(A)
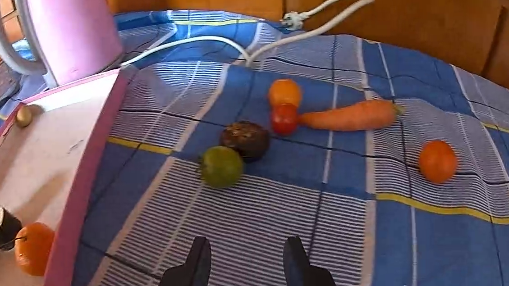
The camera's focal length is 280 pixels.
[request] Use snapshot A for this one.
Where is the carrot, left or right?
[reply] right
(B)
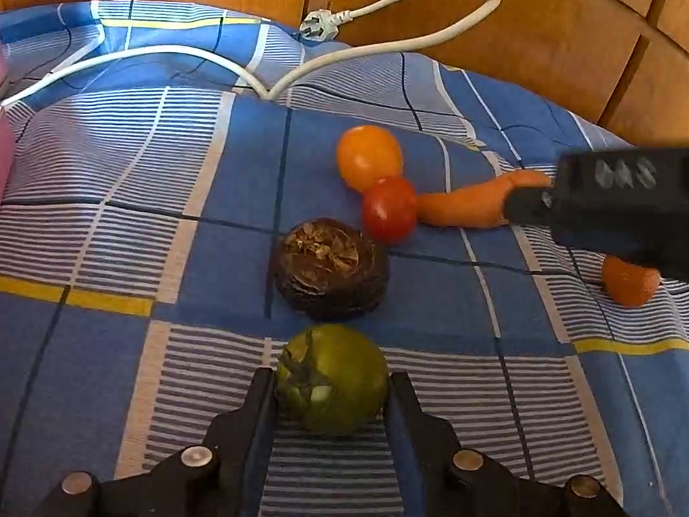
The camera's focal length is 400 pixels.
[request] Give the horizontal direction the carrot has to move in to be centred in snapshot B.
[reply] left
